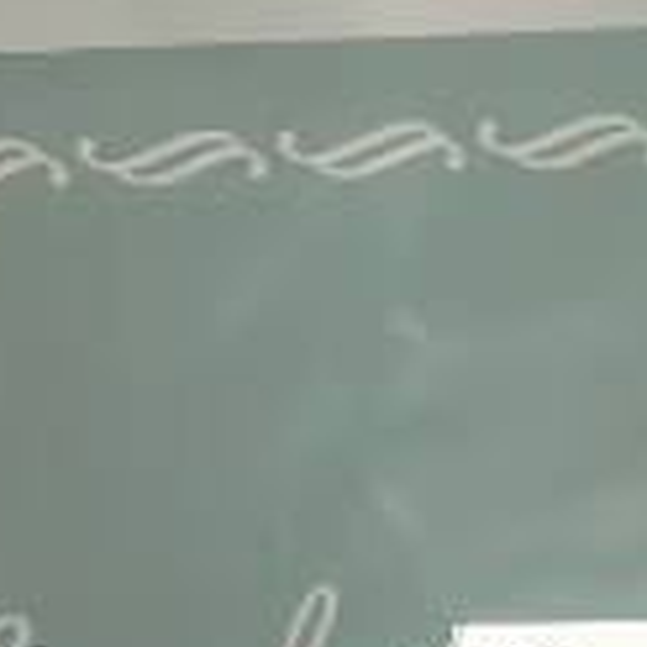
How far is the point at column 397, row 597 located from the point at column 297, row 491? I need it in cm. ~3.4 cm
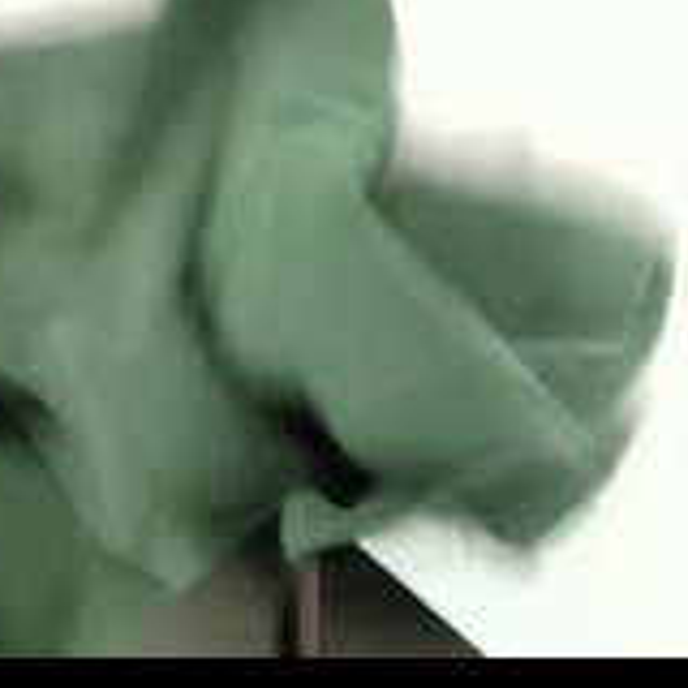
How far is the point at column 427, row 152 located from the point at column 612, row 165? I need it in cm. ~5.1 cm
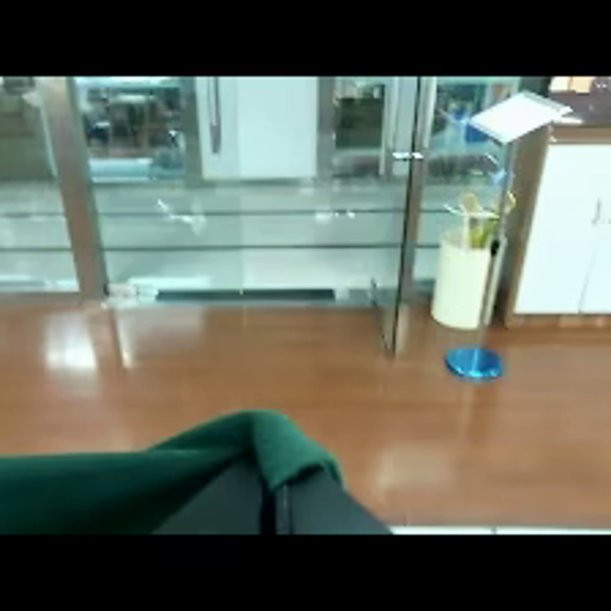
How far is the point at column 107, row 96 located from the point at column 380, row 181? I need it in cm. ~60.6 cm
